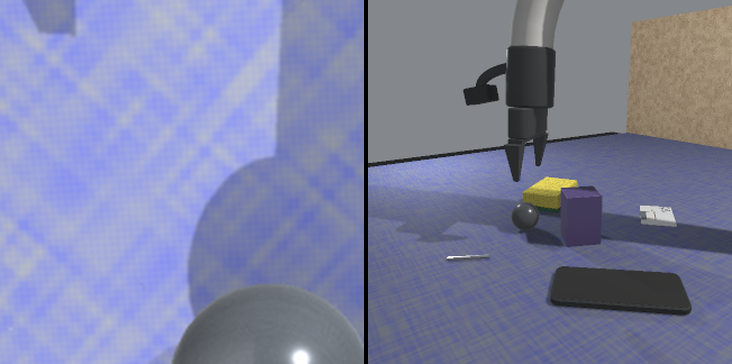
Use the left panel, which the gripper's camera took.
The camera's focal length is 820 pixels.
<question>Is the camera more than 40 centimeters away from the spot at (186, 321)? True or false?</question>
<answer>false</answer>
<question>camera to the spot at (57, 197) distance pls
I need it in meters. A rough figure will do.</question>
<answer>around 0.20 meters</answer>
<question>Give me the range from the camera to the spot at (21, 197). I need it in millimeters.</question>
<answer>around 197 millimeters</answer>
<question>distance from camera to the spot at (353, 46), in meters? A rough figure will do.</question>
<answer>around 0.18 meters</answer>
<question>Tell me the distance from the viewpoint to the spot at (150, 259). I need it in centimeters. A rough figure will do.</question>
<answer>around 19 centimeters</answer>
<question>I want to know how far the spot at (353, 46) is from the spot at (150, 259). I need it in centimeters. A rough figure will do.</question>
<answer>around 7 centimeters</answer>
